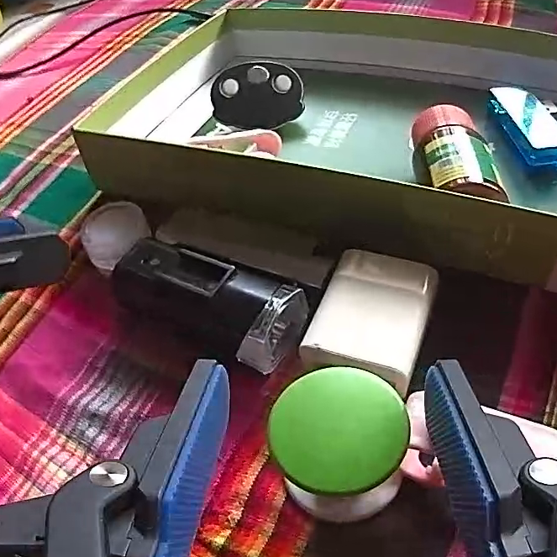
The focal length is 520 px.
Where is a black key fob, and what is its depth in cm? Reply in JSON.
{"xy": [256, 92], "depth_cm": 24.6}
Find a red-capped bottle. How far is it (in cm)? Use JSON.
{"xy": [452, 160], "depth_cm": 17.5}
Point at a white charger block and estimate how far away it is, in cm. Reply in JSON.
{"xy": [372, 315], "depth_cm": 15.0}
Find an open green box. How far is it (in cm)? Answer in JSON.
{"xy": [368, 202], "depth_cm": 17.1}
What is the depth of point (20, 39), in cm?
43.7
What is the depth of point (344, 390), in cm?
12.2
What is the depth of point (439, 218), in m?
0.165
